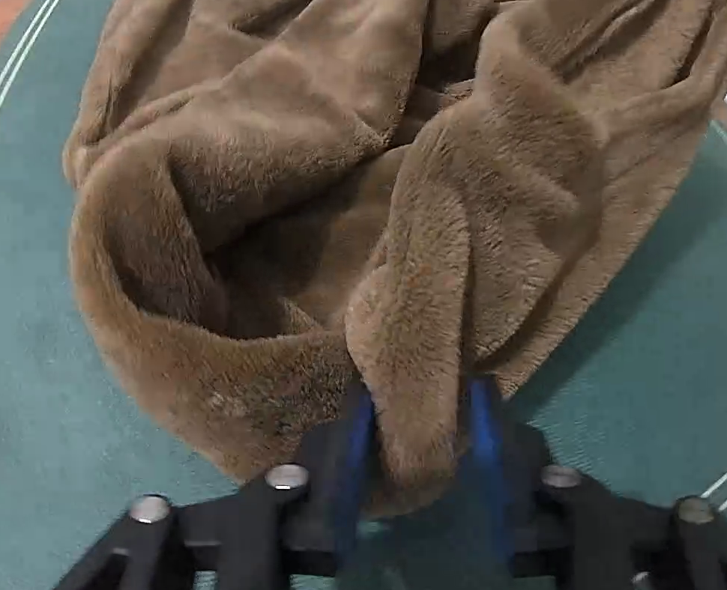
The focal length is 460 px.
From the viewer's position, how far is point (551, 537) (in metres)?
0.064

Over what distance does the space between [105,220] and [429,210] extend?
0.294 feet

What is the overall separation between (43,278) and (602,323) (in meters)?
0.298

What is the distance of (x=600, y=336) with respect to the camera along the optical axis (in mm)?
221

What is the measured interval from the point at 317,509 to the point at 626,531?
0.170 feet

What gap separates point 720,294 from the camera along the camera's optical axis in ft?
0.836

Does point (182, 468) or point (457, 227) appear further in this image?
point (182, 468)

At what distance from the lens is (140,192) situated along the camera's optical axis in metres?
0.120

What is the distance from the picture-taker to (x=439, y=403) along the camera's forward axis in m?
0.111

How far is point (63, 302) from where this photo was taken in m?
0.191

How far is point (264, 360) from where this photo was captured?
0.118 meters

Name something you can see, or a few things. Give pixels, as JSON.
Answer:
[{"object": "brown fleece garment", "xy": [319, 120]}, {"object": "green table mat", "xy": [4, 434]}]

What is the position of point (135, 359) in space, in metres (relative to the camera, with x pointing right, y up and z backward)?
(-0.060, -0.017, -0.109)

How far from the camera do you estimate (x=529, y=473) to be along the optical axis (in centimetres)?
7.7

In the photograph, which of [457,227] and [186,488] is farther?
[186,488]

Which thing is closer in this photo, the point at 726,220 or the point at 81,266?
the point at 81,266

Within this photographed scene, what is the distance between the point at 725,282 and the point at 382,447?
30.5 centimetres

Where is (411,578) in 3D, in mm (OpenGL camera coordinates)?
(15, -110, -154)
